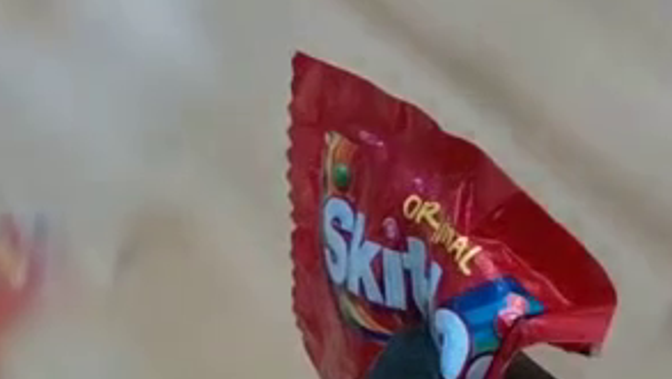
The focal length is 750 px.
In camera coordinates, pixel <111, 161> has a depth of eleven inches.
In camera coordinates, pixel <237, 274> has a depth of ten inches.
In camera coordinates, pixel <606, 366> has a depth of eight inches.
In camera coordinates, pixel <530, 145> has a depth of nine inches.
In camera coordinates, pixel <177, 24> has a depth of eleven inches.
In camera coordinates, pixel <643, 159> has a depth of eight inches.
